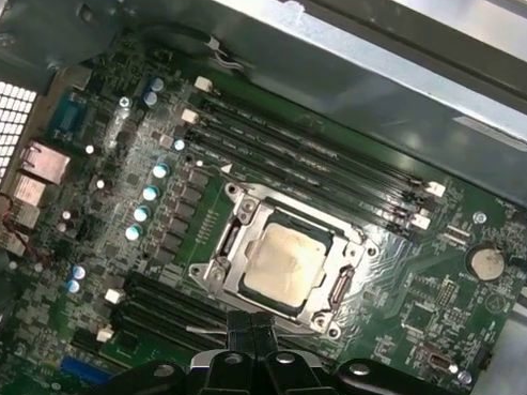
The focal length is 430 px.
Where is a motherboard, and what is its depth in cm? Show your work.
Location: (182, 194)
Edge pixels: (11, 211), (472, 385)
Apparent size = sqrt((472 - 11)^2 + (385 - 211)^2) = 493 px
True size ≈ 30.1 cm
Distance = focal length * true size / apparent size = 430 * 30.1 / 493 = 26.3 cm
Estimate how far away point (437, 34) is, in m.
0.108
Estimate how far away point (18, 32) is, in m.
0.150
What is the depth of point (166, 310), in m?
0.261
